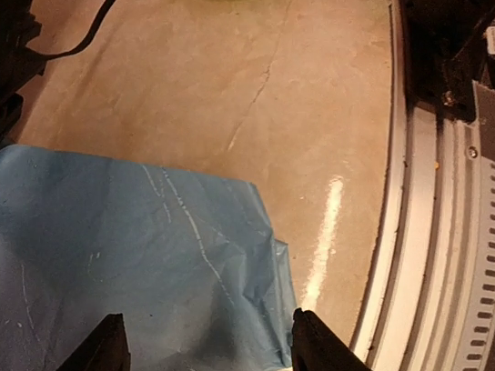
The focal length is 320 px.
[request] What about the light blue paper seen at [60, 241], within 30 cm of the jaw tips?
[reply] Yes.
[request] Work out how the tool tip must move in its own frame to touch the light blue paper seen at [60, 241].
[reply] 9.5 cm to the left / 3.9 cm down / 9.0 cm forward.
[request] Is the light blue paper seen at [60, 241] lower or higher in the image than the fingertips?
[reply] Higher.
